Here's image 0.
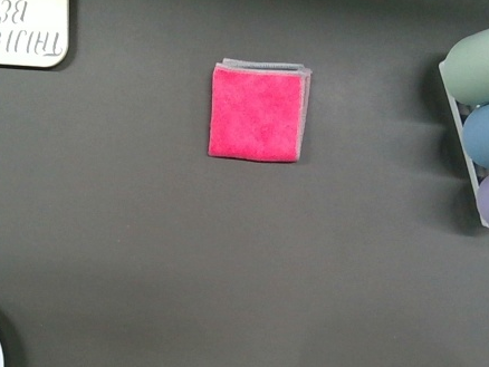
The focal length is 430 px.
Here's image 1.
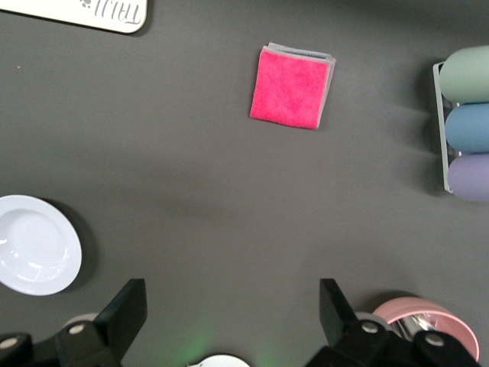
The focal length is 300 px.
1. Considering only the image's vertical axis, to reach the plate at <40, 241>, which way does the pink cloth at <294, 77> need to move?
down
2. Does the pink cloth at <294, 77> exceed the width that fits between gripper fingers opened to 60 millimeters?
yes
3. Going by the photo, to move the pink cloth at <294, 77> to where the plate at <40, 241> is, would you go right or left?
left
